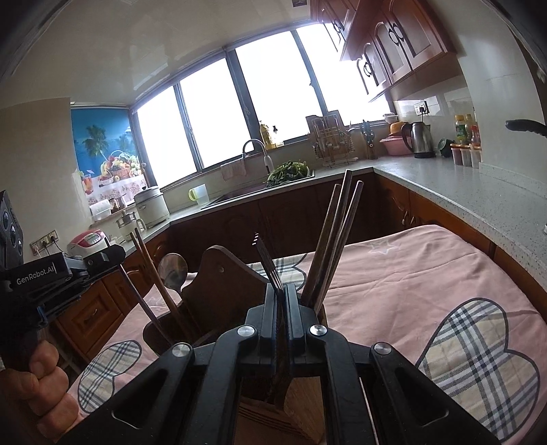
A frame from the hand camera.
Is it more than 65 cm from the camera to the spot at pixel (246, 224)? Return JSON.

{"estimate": true}

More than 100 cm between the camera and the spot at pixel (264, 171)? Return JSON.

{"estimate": true}

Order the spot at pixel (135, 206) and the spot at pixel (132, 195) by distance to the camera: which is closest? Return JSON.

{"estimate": "spot at pixel (135, 206)"}

